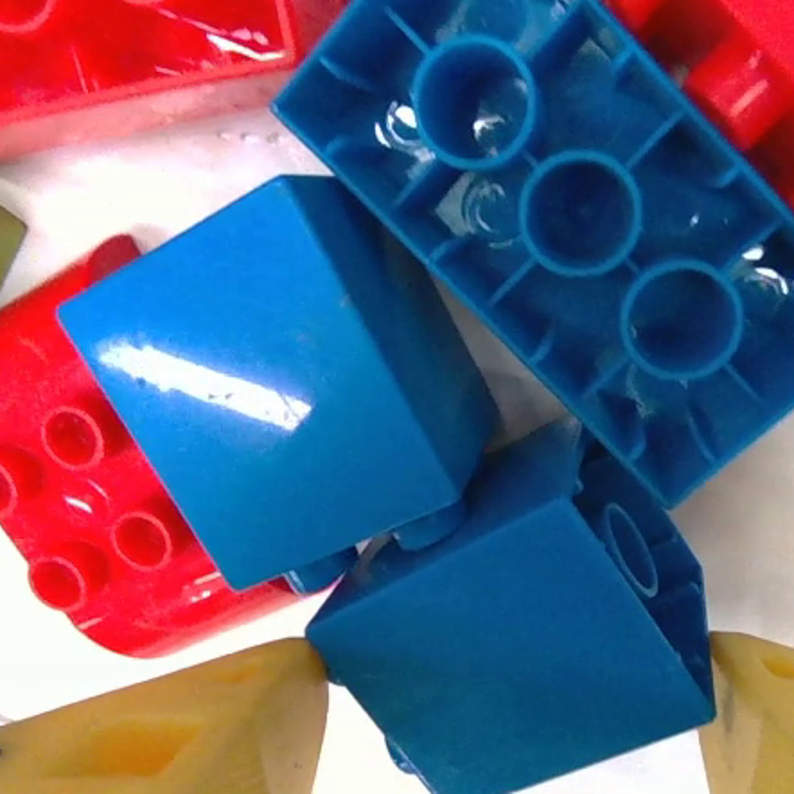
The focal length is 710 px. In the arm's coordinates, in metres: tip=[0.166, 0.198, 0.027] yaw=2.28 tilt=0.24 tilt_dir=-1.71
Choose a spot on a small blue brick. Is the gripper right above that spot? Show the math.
Small blue brick: at (514, 674)
Where the gripper would land: (509, 669)
Offset right in the picture ≈ 0.002 m
Offset up in the picture ≈ 0.005 m
Picture right, in the arm's axes = (cos(yaw), sin(yaw)) = (cos(2.28), sin(2.28)) = (-0.651, 0.759)
Picture up, in the arm's axes = (-sin(yaw), cos(yaw)) = (-0.759, -0.651)
Move = offset right × picture right + offset up × picture up = 0.002 × (-0.651, 0.759) + 0.005 × (-0.759, -0.651) = (-0.005, -0.002) m
Target = tip + move = (0.166, 0.198) + (-0.005, -0.002) = (0.161, 0.196) m
Distance to move = √((-0.005)² + (-0.002)²) = 0.005 m
Lined up (within 0.02 m)? 0.005 < 0.02, so yes
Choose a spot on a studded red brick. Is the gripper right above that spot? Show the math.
Studded red brick: at (56, 505)
Where the gripper would land: (509, 669)
Offset right in the picture ≈ -0.067 m
Offset up in the picture ≈ 0.017 m
Picture right, in the arm's axes = (cos(yaw), sin(yaw)) = (cos(2.28), sin(2.28)) = (-0.651, 0.759)
Picture up, in the arm's axes = (-sin(yaw), cos(yaw)) = (-0.759, -0.651)
Move = offset right × picture right + offset up × picture up = -0.067 × (-0.651, 0.759) + 0.017 × (-0.759, -0.651) = (0.031, -0.062) m
Target = tip + move = (0.166, 0.198) + (0.031, -0.062) = (0.197, 0.136) m
Distance to move = √(0.031² + (-0.062)²) = 0.069 m
Lined up (within 0.02 m)? 0.069 ≥ 0.02, so no
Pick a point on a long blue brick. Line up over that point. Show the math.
Long blue brick: at (577, 216)
Where the gripper would land: (509, 669)
Offset right in the picture ≈ 0.007 m
Offset up in the picture ≈ 0.057 m
Picture right, in the arm's axes = (cos(yaw), sin(yaw)) = (cos(2.28), sin(2.28)) = (-0.651, 0.759)
Picture up, in the arm's axes = (-sin(yaw), cos(yaw)) = (-0.759, -0.651)
Move = offset right × picture right + offset up × picture up = 0.007 × (-0.651, 0.759) + 0.057 × (-0.759, -0.651) = (-0.048, -0.032) m
Target = tip + move = (0.166, 0.198) + (-0.048, -0.032) = (0.118, 0.166) m
Distance to move = √((-0.048)² + (-0.032)²) = 0.058 m
Lined up already (within 0.02 m)? 0.058 ≥ 0.02, so no
